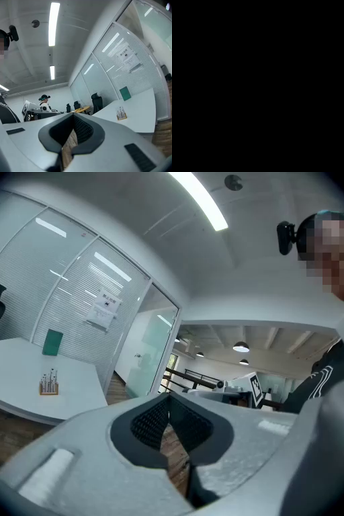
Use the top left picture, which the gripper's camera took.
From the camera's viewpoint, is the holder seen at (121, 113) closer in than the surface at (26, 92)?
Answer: yep
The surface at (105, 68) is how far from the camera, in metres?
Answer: roughly 1.576 m
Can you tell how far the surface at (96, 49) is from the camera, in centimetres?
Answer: roughly 160.0 cm
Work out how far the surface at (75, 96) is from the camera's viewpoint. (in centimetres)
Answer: roughly 405.1 cm
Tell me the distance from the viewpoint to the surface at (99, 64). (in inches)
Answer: roughly 66.9 in
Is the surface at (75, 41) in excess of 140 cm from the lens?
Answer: yep
